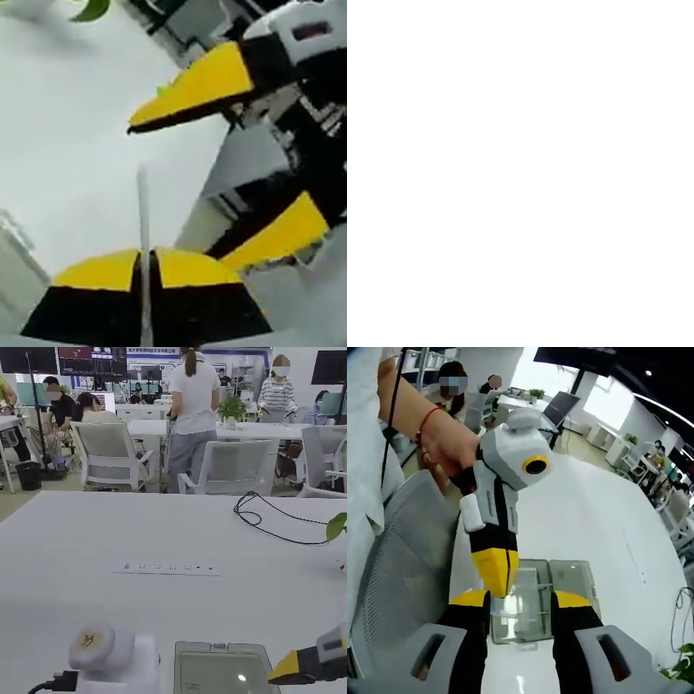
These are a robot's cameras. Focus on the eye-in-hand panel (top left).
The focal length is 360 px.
Compared with point x=143, y=79, is point x=176, y=87 closer to the camera? (yes/no)

Yes

Please determine how far apart point x=143, y=79 and point x=92, y=51 are. Use inches.

9 in

How far is point x=299, y=62 from me, looking through this camera? Use inches.

5 in

how far apart point x=125, y=304 and point x=176, y=87
Use inches.

3 in

What's the camera's distance to point x=164, y=260? Use inches.

4 in

Calculate the distance from point x=164, y=260 to point x=299, y=62. Use inches.

4 in

